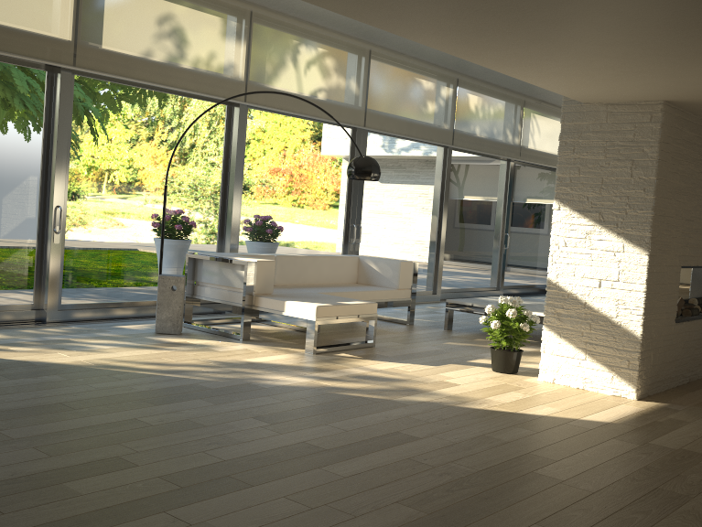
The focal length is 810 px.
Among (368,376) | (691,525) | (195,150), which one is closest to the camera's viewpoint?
(691,525)

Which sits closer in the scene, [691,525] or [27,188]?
[691,525]

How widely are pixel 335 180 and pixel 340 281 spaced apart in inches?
56.1

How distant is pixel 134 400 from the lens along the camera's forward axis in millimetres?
4308

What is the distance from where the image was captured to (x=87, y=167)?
676 centimetres

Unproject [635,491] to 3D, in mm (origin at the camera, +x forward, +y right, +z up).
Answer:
(3461, 1191, -956)

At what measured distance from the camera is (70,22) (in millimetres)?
6338

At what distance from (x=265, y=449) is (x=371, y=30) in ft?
19.8

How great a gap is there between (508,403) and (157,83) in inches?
163

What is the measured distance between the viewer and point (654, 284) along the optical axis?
215 inches

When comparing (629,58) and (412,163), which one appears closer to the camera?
(629,58)

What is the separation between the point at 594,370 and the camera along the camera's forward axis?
18.2 ft

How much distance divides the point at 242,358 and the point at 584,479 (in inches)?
112

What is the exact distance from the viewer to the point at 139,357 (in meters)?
5.49

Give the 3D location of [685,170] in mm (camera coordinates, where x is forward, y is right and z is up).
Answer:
(5725, 2330, 648)

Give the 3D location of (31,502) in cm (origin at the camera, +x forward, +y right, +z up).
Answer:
(277, -110, -82)

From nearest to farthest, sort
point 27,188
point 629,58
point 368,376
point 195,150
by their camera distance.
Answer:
point 629,58 → point 368,376 → point 27,188 → point 195,150

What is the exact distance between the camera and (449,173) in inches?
426

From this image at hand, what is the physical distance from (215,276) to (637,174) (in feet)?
11.3

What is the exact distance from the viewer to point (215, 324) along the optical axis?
7304 mm

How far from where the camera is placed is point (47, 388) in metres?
4.41

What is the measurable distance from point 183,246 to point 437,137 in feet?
13.8
